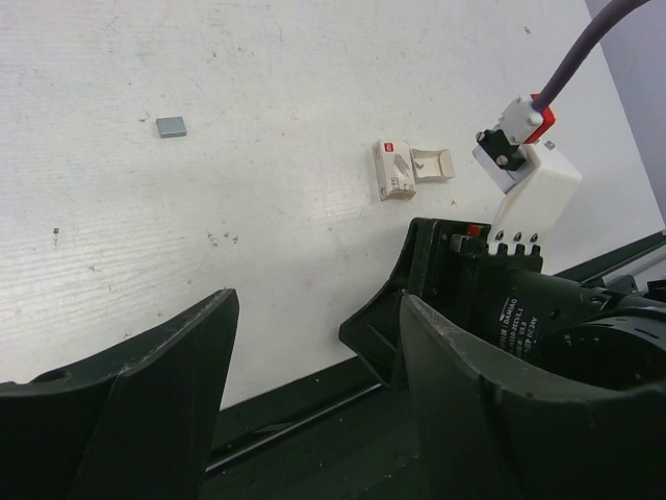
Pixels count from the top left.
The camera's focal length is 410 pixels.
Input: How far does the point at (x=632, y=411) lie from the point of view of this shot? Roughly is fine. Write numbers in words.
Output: thirty-eight millimetres
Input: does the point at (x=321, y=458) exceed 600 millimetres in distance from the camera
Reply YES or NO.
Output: NO
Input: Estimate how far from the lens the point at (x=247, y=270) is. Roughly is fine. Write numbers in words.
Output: three hundred six millimetres
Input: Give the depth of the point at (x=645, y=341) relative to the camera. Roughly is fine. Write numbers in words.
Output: one hundred fifteen millimetres
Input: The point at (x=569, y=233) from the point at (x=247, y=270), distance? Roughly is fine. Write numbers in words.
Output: four hundred eight millimetres
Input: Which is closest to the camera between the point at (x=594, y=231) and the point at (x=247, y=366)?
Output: the point at (x=247, y=366)
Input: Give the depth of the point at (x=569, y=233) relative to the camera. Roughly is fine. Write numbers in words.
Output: five hundred millimetres
